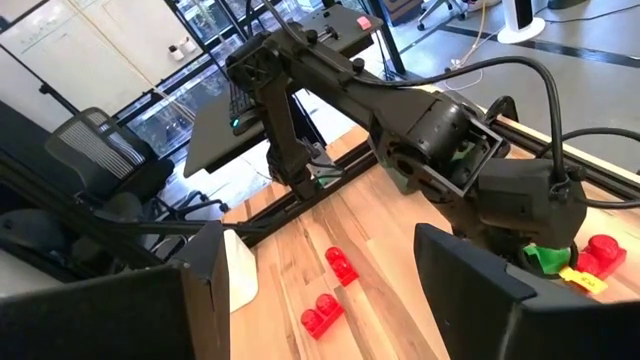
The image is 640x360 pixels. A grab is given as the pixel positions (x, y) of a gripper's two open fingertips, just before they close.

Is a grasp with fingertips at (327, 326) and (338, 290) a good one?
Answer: No

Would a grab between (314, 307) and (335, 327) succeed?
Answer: Yes

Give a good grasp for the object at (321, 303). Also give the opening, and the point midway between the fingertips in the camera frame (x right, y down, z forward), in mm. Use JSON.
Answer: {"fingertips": [[306, 340], [344, 296]], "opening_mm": 87, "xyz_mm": [-1, 216, 507]}

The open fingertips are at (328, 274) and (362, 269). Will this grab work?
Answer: Yes

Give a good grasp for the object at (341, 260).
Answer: [[330, 275], [354, 258]]

